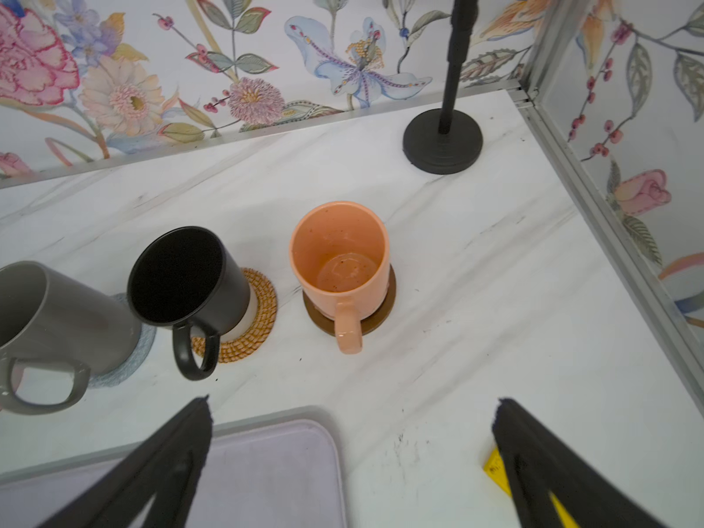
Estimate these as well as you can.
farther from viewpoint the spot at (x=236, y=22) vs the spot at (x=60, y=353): The spot at (x=236, y=22)
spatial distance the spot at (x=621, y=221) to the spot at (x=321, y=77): 47.6 centimeters
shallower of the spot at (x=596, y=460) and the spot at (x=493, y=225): The spot at (x=596, y=460)
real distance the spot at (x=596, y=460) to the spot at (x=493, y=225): 23.3 centimeters
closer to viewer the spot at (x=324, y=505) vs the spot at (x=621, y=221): The spot at (x=324, y=505)
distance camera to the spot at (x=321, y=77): 45.8 centimeters
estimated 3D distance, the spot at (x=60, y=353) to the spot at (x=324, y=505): 27.3 centimeters
